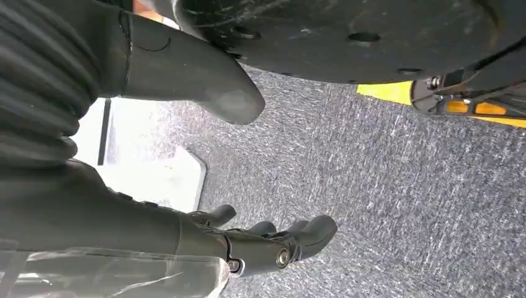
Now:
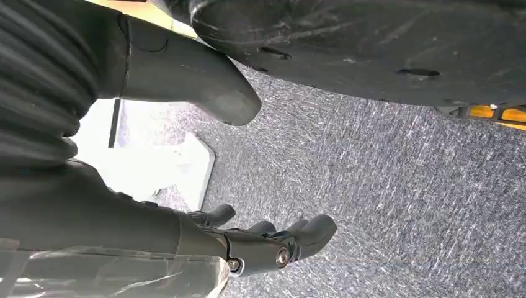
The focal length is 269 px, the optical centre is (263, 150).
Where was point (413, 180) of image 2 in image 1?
[400, 178]
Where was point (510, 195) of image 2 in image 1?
[490, 184]
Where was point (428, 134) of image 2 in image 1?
[410, 132]
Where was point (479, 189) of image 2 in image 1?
[462, 181]
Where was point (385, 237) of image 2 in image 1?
[377, 235]
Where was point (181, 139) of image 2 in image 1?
[171, 153]
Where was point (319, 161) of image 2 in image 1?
[309, 165]
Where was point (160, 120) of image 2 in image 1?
[150, 135]
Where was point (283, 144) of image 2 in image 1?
[272, 151]
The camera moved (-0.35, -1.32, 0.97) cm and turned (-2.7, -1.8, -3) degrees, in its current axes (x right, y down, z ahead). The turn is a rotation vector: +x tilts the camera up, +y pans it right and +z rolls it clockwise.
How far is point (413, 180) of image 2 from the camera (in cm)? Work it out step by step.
Same point in image 1: (400, 178)
Lens distortion: small
With the camera's turn undone = (400, 178) rotated by (2.7, 1.8, 3) degrees = (409, 173)
Parallax in y = 173 - 180 = -7 px, too small to triangulate
Estimated depth: about 48.3 cm
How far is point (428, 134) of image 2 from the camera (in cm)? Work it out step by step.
Same point in image 1: (410, 132)
Lens distortion: small
With the camera's turn undone = (410, 132) rotated by (2.7, 1.8, 3) degrees = (423, 127)
Parallax in y = 127 - 134 = -7 px, too small to triangulate
Estimated depth: about 47.0 cm
